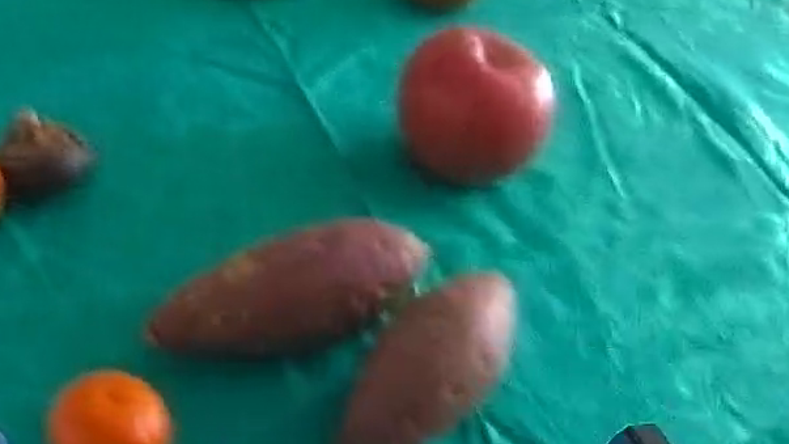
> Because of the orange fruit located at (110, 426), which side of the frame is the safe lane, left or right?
right
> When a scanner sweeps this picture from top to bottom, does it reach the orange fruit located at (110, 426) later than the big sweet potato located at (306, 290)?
yes
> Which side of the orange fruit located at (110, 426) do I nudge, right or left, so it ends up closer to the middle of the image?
left
